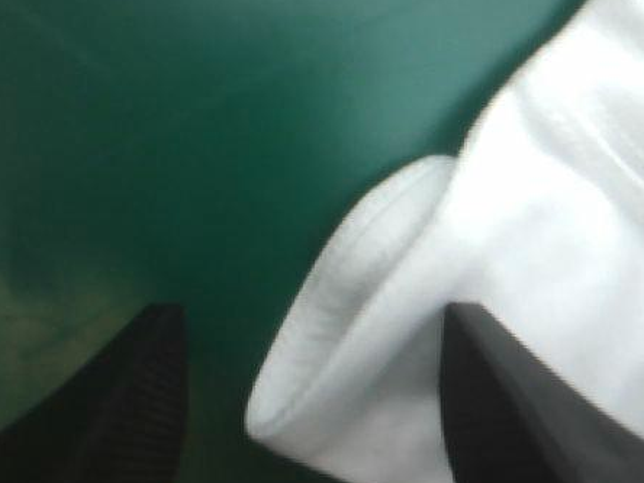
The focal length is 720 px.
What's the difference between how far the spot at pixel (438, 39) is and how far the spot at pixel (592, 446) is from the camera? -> The spot at pixel (438, 39) is 1.7 in farther back.
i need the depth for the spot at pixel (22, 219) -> About 4.9 in.
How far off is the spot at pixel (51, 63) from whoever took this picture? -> About 4.7 in.
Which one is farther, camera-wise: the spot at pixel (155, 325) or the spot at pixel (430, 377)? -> The spot at pixel (430, 377) is the more distant one.
